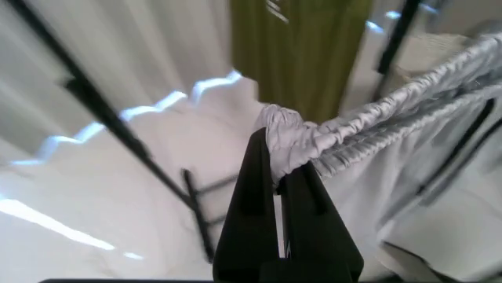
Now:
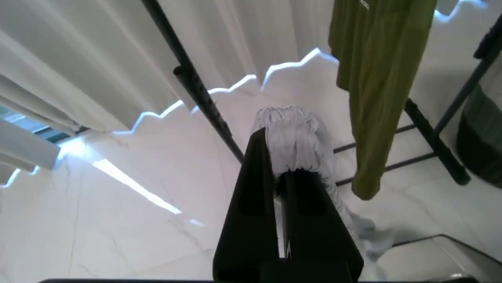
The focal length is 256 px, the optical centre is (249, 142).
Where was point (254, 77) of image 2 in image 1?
[184, 95]
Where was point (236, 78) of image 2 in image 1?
[162, 95]
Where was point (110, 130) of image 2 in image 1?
[8, 160]
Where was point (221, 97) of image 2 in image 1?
[147, 115]
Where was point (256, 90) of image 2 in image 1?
[185, 106]
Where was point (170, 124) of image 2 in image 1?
[88, 150]
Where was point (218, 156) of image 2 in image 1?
[145, 180]
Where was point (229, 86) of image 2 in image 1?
[155, 103]
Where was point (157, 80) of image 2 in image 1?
[67, 99]
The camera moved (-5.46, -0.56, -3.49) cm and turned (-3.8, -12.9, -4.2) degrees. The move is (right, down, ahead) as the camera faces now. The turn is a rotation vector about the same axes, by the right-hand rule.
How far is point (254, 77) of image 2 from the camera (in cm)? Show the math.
Same point in image 1: (184, 95)
Lens distortion: small
Without the rotation = (184, 95) rotated by (3.8, 12.9, 4.2) degrees = (247, 76)
Shift in x = 247 - 254 = -7 px, too small to triangulate
Estimated depth ≈ 141.1 cm
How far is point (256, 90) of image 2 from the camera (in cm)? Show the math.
Same point in image 1: (185, 106)
Lens distortion: small
Without the rotation = (185, 106) rotated by (3.8, 12.9, 4.2) degrees = (247, 87)
Shift in x = 247 - 256 = -9 px, too small to triangulate
Estimated depth ≈ 139.2 cm
